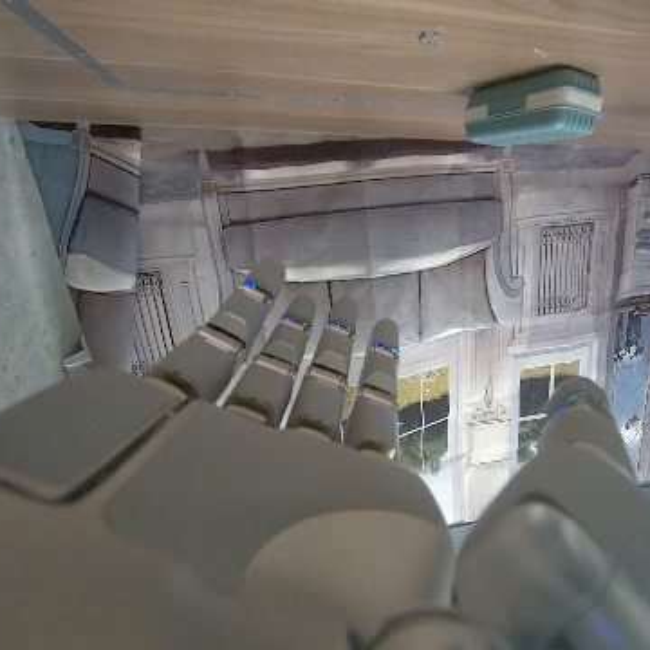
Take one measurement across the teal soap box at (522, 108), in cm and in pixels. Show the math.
True size ≈ 13.0 cm
Edges: (464, 117), (599, 98)
Size in pixels = sqrt((599 - 464)^2 + (117 - 98)^2) = 136 px
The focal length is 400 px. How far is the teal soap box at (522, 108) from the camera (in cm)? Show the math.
Depth = focal length * true size / size in pixels = 400 * 13.0 / 136 = 38.2 cm
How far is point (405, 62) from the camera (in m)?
0.350
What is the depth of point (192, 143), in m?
0.677
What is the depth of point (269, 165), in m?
0.716
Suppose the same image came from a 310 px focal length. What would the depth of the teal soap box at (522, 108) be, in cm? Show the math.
Depth = focal length * true size / size in pixels = 310 * 13.0 / 136 = 29.6 cm
